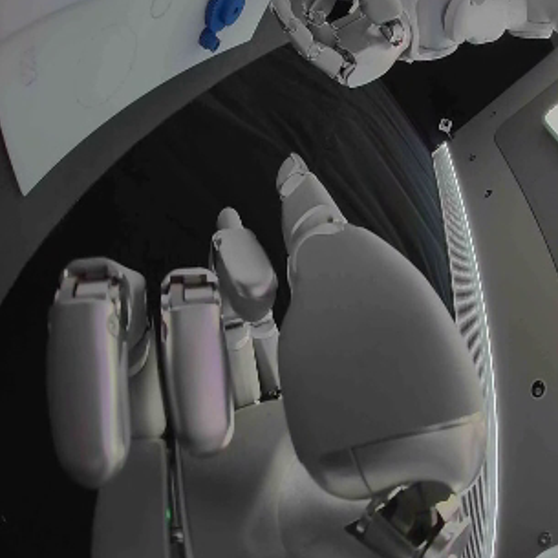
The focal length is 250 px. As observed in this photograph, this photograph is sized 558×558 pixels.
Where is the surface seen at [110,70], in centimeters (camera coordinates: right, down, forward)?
(-15.0, -13.9, 15.4)

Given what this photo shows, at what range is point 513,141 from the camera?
4.717ft

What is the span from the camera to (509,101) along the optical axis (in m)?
1.53

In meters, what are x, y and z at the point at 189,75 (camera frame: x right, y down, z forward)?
(-0.146, -0.249, 0.318)

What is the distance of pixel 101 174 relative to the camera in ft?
0.85

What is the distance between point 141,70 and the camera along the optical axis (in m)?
0.19

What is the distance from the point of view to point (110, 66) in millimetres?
151

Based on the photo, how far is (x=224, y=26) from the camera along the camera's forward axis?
23.9cm

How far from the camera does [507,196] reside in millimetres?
1375

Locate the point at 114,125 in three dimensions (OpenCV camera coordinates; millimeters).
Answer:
(-197, -138, 231)

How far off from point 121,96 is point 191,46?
109 mm

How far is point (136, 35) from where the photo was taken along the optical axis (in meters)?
0.15

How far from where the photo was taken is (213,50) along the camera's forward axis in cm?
25.5

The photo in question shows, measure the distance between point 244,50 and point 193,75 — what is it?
0.16 meters

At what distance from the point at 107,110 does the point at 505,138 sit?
9.150 ft
